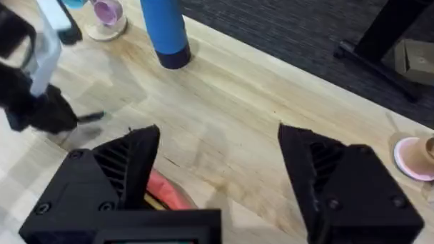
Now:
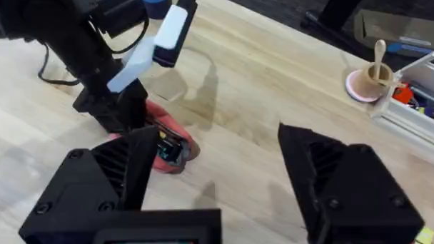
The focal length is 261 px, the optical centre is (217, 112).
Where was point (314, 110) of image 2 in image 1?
hidden
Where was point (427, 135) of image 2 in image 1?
out of view
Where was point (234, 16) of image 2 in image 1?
[258, 65]
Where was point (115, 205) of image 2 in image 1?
on the gripper
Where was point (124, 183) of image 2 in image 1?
on the gripper
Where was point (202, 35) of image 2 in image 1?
[220, 87]
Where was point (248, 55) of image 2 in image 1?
[273, 113]
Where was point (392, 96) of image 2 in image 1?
out of view
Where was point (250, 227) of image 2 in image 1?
out of view
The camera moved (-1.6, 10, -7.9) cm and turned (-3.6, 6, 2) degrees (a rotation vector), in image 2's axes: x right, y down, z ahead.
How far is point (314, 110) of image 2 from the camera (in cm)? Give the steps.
In image 1: hidden, so can't triangulate
Estimated depth ~ 58.0 cm
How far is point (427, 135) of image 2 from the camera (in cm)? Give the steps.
In image 1: out of view, so can't triangulate
Estimated depth ~ 56.0 cm
